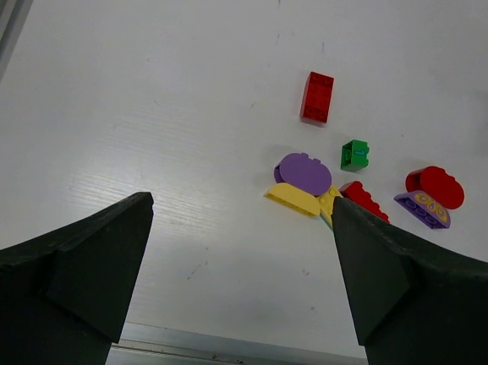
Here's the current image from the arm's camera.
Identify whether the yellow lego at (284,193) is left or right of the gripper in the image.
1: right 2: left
1
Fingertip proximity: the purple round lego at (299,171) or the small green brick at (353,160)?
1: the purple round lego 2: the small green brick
1
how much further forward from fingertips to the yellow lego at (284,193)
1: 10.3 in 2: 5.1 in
2
